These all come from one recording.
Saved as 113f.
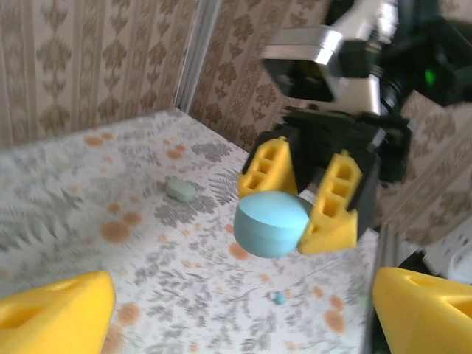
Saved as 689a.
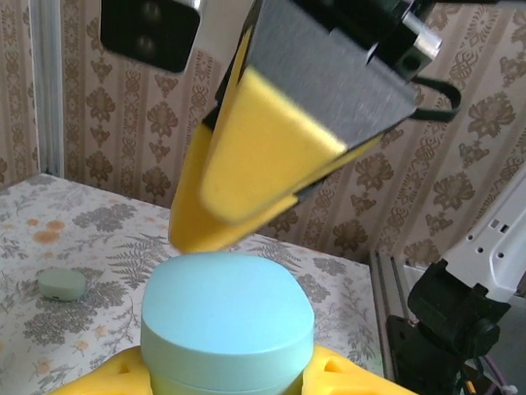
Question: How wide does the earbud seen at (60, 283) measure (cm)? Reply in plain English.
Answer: 5.8cm or so.

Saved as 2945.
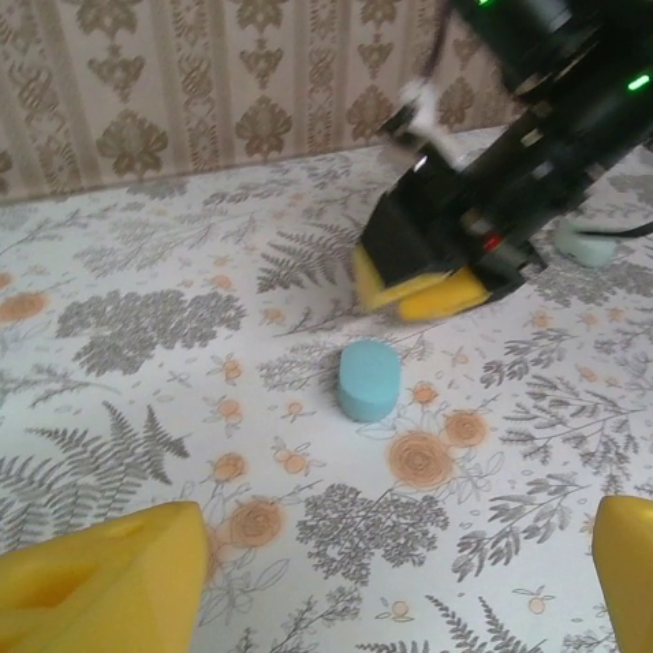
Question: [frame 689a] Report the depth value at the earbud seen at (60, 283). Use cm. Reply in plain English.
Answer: It's about 48.1cm away.

